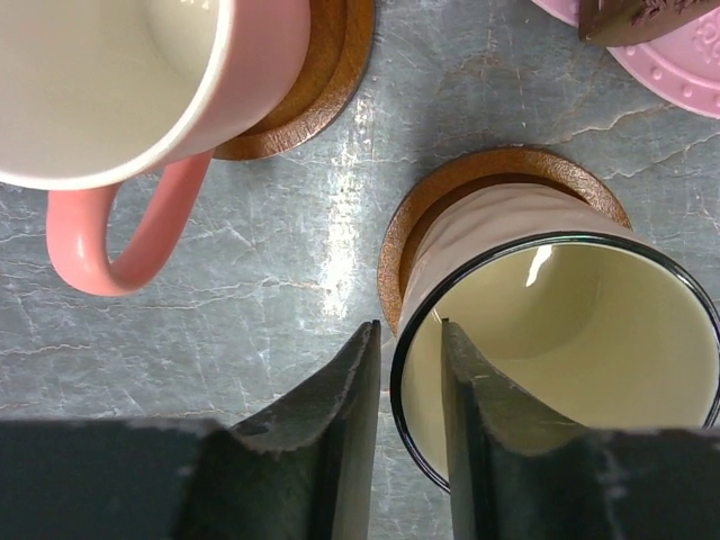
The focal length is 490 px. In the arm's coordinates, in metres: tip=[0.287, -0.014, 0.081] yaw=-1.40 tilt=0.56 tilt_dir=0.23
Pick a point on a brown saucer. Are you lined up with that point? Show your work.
Brown saucer: pixel (483, 169)
Where the gripper would land: (410, 332)
Offset right in the image ≈ 0.027 m
Offset up in the image ≈ 0.043 m
Image right, in the arm's axes = (cos(yaw), sin(yaw)) = (cos(-1.40), sin(-1.40)) = (0.170, -0.985)
Image up, in the arm's axes = (-sin(yaw), cos(yaw)) = (0.985, 0.170)
Move = offset right × image right + offset up × image up = 0.027 × (0.170, -0.985) + 0.043 × (0.985, 0.170) = (0.047, -0.019) m
Target = tip + move = (0.287, -0.014) + (0.047, -0.019) = (0.334, -0.033) m
Distance to move = √(0.047² + (-0.019)²) = 0.051 m
Lined up (within 0.02 m)? 0.051 ≥ 0.02, so no
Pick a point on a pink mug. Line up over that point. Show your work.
Pink mug: pixel (95, 90)
Where the gripper would land: (410, 332)
Offset right in the image ≈ -0.087 m
Offset up in the image ≈ 0.070 m
Image right, in the arm's axes = (cos(yaw), sin(yaw)) = (cos(-1.40), sin(-1.40)) = (0.170, -0.985)
Image up, in the arm's axes = (-sin(yaw), cos(yaw)) = (0.985, 0.170)
Move = offset right × image right + offset up × image up = -0.087 × (0.170, -0.985) + 0.070 × (0.985, 0.170) = (0.054, 0.098) m
Target = tip + move = (0.287, -0.014) + (0.054, 0.098) = (0.341, 0.084) m
Distance to move = √(0.054² + 0.098²) = 0.112 m
Already lined up (within 0.02 m)? 0.112 ≥ 0.02, so no
